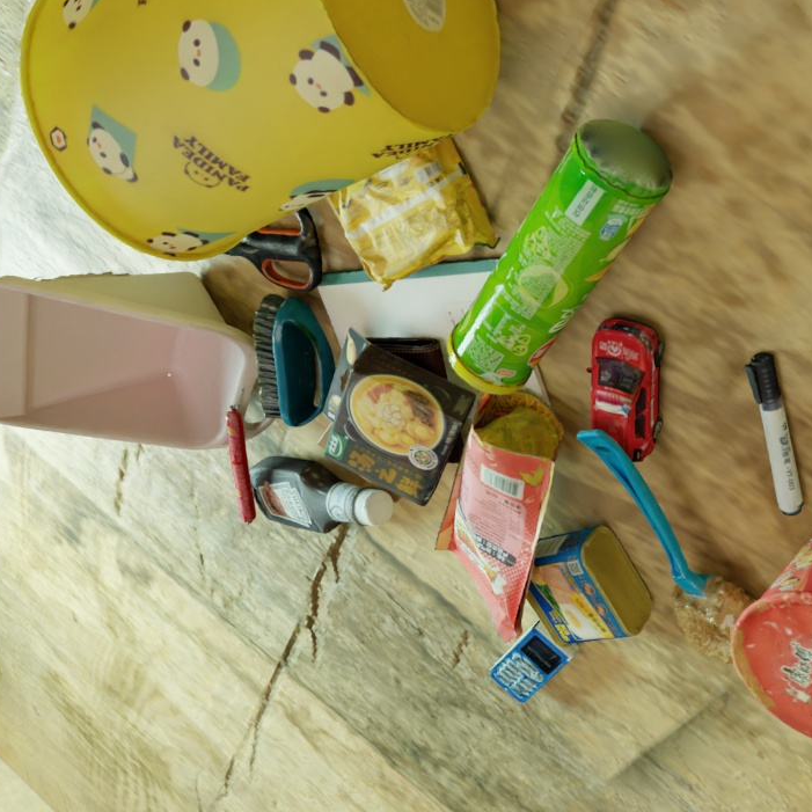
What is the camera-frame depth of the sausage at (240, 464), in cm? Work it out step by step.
Edge pixels: (231, 407), (249, 523)
Physical span parallel to the image plane: about 12.3 cm
Apparent span = sqrt((249 - 231)^2 + (523 - 407)^2) = 117 px
Focal length: about 1060 px
Depth = focal length * physical span / apparent span = 1060 * 12.3 / 117 = 111.4 cm
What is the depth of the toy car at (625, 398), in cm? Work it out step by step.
Edge pixels: (634, 319), (632, 460)
Physical span parallel to the image plane: about 10.6 cm
Apparent span = sqrt((634 - 632)^2 + (460 - 319)^2) = 141 px
Depth = focal length * physical span / apparent span = 1060 * 10.6 / 141 = 79.7 cm
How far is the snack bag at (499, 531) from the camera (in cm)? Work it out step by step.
Edge pixels: (545, 403), (497, 630)
Physical span parallel to the image plane: about 19.8 cm
Apparent span = sqrt((545 - 497)^2 + (630 - 403)^2) = 232 px
Depth = focal length * physical span / apparent span = 1060 * 19.8 / 232 = 90.5 cm
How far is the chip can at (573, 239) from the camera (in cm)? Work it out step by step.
Edge pixels: (643, 131), (473, 387)
Physical span parallel to the image plane: about 21.7 cm
Apparent span = sqrt((643 - 473)^2 + (387 - 131)^2) = 307 px
Depth = focal length * physical span / apparent span = 1060 * 21.7 / 307 = 74.9 cm
